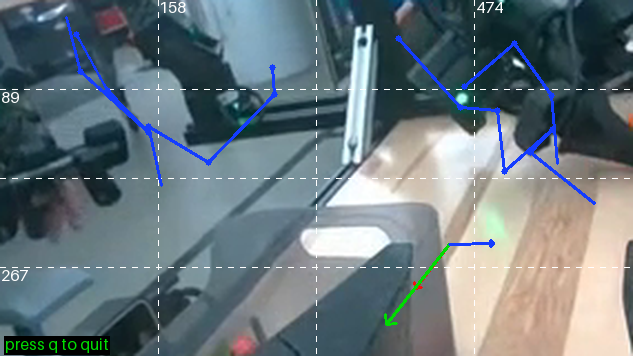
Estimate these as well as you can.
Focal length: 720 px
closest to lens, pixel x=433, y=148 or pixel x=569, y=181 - pixel x=569, y=181
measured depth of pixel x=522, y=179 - 549 mm
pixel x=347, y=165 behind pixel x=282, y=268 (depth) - 265 mm
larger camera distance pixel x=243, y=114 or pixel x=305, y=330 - pixel x=243, y=114
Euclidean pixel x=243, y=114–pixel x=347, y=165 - 229 mm
